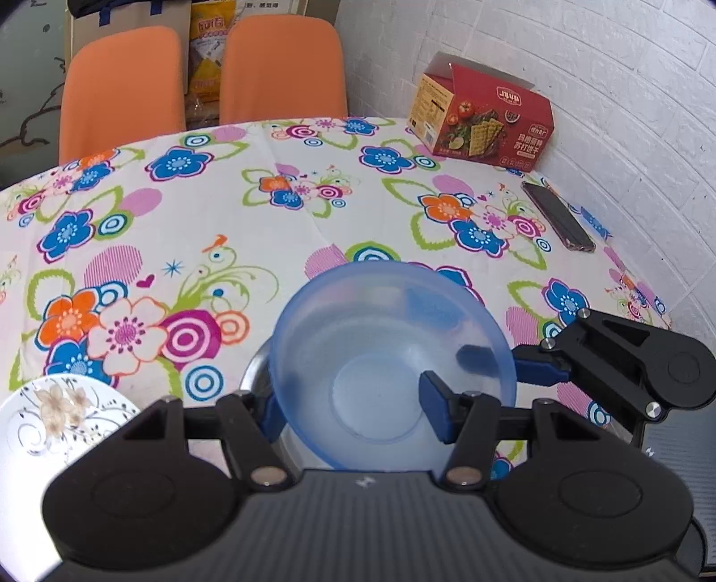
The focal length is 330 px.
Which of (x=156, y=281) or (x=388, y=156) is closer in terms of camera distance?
(x=156, y=281)

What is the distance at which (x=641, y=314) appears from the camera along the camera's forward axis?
37.2 cm

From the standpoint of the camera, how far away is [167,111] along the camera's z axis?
23.58 inches

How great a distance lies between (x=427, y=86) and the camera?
0.47 metres

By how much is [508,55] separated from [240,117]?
671mm

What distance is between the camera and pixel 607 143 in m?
0.42

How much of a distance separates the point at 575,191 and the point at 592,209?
0.05m

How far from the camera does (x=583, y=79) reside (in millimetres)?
406

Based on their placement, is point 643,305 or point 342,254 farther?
point 643,305

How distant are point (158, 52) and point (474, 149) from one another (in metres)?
0.76

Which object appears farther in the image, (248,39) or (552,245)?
(248,39)

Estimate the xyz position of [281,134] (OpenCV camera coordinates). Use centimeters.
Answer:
(-12.8, -23.5, 42.9)

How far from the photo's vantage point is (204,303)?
235mm

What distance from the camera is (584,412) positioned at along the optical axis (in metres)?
0.25

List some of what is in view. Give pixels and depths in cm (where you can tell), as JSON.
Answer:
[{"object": "white flowered plate", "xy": [58, 417]}, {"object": "floral tablecloth", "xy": [269, 215], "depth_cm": 31.3}, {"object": "red cracker box", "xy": [483, 121], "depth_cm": 44.9}, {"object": "metal bowl", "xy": [253, 372]}, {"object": "dark phone", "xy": [560, 220], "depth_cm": 44.8}, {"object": "translucent blue bowl", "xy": [385, 358]}]

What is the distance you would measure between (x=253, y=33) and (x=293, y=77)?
17.9cm

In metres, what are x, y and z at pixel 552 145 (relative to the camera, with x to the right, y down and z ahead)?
(0.348, -0.290, 0.519)

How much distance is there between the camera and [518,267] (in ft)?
1.16
